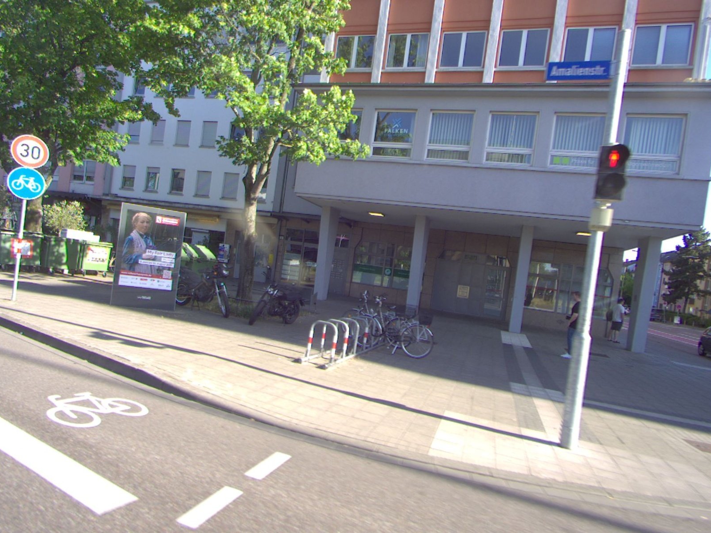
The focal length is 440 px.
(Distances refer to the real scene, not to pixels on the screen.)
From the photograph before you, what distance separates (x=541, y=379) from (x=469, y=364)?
1437 millimetres

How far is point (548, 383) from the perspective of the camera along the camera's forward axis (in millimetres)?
8696

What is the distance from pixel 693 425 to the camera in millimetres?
6791

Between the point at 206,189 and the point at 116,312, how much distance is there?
740 inches

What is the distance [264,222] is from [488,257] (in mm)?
12872

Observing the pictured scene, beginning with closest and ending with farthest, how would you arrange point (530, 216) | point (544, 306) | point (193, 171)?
1. point (530, 216)
2. point (544, 306)
3. point (193, 171)

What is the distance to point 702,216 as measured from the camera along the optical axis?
13257 mm

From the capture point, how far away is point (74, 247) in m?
15.8

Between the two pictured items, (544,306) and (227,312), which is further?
(544,306)

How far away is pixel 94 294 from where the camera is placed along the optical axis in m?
11.7

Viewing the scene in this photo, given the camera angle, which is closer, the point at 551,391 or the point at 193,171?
the point at 551,391

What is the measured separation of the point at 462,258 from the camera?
2180 cm

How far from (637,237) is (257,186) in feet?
44.8

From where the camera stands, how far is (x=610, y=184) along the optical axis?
450 centimetres

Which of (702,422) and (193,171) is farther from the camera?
(193,171)

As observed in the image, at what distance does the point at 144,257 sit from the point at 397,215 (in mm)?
11135

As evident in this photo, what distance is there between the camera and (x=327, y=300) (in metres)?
20.0

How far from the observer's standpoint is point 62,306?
354 inches

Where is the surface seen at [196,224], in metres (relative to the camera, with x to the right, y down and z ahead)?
(-9.73, -2.48, 26.81)

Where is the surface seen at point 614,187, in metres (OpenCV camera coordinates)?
(2.62, -0.77, 4.50)

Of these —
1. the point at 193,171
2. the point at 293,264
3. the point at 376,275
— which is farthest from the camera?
the point at 193,171

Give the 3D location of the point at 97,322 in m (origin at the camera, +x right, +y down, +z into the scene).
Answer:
(-4.62, 0.97, 7.74)

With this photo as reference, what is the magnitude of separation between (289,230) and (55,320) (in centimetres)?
1832
